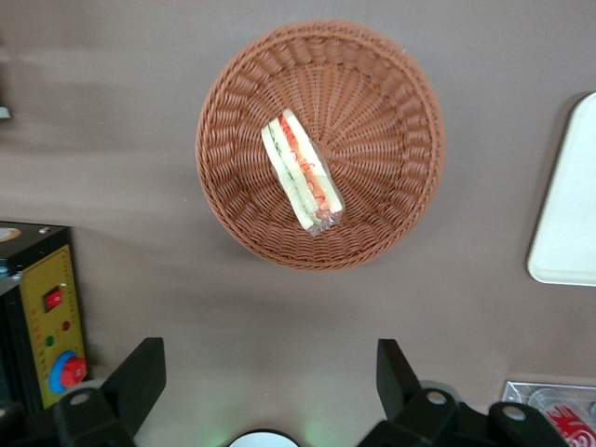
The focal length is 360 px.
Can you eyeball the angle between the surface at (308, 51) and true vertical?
29°
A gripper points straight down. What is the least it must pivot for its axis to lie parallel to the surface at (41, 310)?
2°
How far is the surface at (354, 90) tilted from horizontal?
6°
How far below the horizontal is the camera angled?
72°
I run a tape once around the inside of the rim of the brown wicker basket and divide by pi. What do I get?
27.4 centimeters
